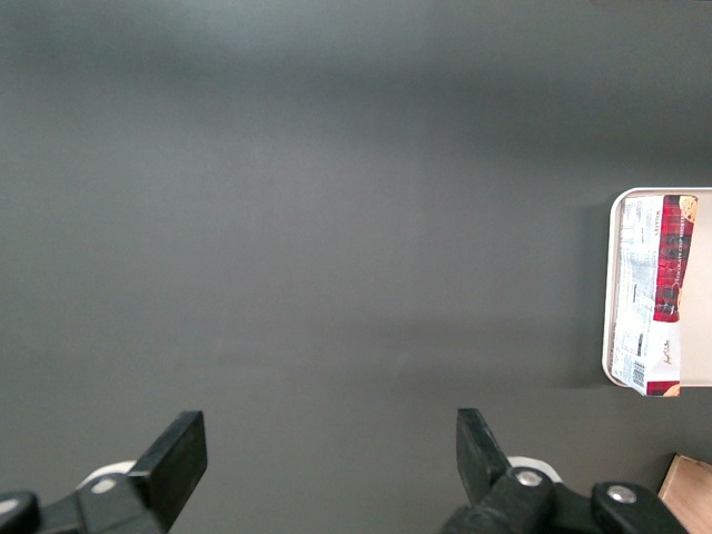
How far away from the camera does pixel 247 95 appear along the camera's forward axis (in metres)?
0.532

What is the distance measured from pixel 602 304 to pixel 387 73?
16.09 inches

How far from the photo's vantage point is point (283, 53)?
52.6 cm

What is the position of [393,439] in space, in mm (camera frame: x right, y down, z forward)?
(47, 232, 597)

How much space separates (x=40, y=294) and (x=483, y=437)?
0.638 meters

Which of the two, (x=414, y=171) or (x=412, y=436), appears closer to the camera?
(x=414, y=171)

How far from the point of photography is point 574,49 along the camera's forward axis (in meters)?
0.532

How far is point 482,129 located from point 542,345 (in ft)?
0.968

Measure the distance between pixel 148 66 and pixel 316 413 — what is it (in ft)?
1.619

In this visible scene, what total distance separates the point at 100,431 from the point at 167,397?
0.346 ft

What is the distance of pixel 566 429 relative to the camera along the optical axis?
593 millimetres

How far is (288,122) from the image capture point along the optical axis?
1.766 feet

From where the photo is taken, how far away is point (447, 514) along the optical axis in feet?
2.067

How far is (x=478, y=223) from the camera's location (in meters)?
0.558

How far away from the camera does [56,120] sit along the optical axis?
537 mm

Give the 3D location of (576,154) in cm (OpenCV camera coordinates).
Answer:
(27.8, -15.2, 54.8)

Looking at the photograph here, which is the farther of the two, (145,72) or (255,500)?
(255,500)

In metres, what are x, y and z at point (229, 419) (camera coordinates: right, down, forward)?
(-0.178, 0.202, 0.590)

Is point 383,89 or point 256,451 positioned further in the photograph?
point 256,451

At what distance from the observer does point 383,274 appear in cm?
56.6

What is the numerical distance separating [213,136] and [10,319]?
365 millimetres
